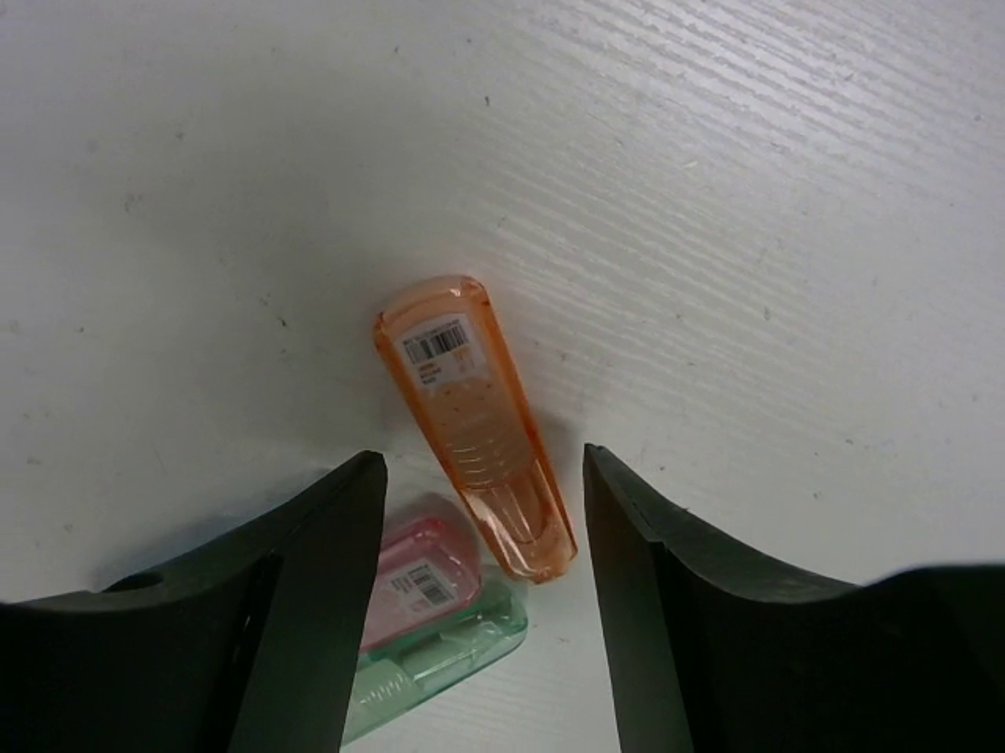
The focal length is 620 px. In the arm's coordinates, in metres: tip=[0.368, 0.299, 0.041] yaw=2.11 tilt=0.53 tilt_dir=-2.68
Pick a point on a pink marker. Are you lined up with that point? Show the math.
Pink marker: pixel (413, 582)
Where the gripper would land: (483, 461)
Offset right in the picture ≈ -0.019 m
Offset up in the picture ≈ -0.035 m
Picture right, in the arm's axes = (cos(yaw), sin(yaw)) = (cos(2.11), sin(2.11)) = (-0.513, 0.858)
Picture up, in the arm's axes = (-sin(yaw), cos(yaw)) = (-0.858, -0.513)
Move = offset right × picture right + offset up × picture up = -0.019 × (-0.513, 0.858) + (-0.035) × (-0.858, -0.513) = (0.040, 0.002) m
Goal = tip + move = (0.368, 0.299) + (0.040, 0.002) = (0.408, 0.301) m
Distance to move = √(0.040² + 0.002²) = 0.040 m
Lined up (within 0.02 m)? 0.040 ≥ 0.02, so no
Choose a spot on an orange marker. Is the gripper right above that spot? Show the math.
Orange marker: pixel (476, 424)
Where the gripper would land: (483, 461)
Offset right in the picture ≈ -0.001 m
Offset up in the picture ≈ 0.011 m
Picture right, in the arm's axes = (cos(yaw), sin(yaw)) = (cos(2.11), sin(2.11)) = (-0.513, 0.858)
Picture up, in the arm's axes = (-sin(yaw), cos(yaw)) = (-0.858, -0.513)
Move = offset right × picture right + offset up × picture up = -0.001 × (-0.513, 0.858) + 0.011 × (-0.858, -0.513) = (-0.009, -0.007) m
Goal = tip + move = (0.368, 0.299) + (-0.009, -0.007) = (0.359, 0.292) m
Distance to move = √((-0.009)² + (-0.007)²) = 0.011 m
Lined up (within 0.02 m)? 0.011 < 0.02, so yes
